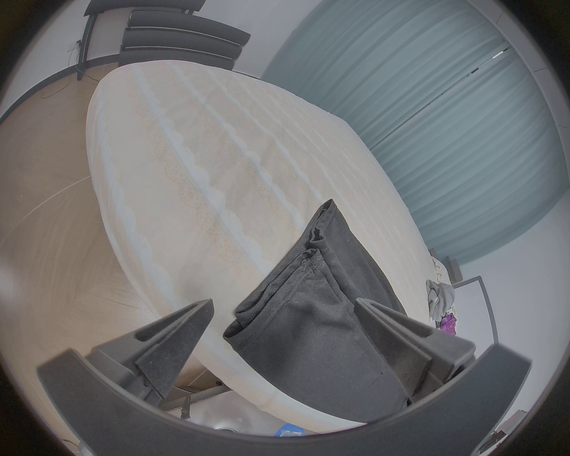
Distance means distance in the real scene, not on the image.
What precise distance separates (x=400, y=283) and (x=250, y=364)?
1.298 feet

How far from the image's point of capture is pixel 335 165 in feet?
1.174

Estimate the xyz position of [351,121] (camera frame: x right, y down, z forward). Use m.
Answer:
(0.663, -1.049, 1.251)

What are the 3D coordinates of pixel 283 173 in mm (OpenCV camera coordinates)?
(-1, -78, 213)

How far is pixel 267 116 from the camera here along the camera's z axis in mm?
271

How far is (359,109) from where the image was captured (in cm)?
116.0

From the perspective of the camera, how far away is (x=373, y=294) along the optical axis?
213mm

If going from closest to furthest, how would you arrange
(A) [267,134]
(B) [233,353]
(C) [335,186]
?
(B) [233,353], (A) [267,134], (C) [335,186]

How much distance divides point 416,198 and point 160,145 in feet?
6.013

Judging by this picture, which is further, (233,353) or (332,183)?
(332,183)

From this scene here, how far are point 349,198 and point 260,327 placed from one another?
299mm

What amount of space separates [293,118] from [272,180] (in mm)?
281

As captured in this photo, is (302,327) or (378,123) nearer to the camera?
(302,327)

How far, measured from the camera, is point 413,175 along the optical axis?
3.803 feet

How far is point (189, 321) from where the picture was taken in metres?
0.063

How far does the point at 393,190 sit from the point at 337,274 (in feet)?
3.175

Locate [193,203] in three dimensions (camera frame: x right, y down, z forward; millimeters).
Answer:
(-79, -21, 121)

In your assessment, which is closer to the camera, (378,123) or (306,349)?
(306,349)

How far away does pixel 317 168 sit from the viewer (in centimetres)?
28.5

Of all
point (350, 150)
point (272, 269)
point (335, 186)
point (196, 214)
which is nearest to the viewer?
point (196, 214)

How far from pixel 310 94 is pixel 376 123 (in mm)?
767

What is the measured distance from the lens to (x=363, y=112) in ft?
3.792

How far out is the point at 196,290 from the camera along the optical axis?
10.1cm
